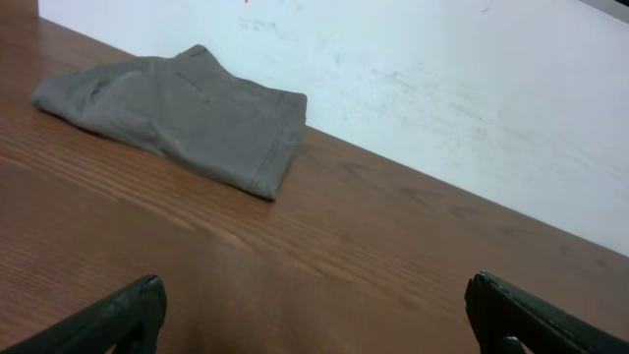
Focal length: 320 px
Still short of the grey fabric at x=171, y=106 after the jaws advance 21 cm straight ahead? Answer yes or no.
yes
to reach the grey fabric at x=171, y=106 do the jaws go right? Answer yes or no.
no
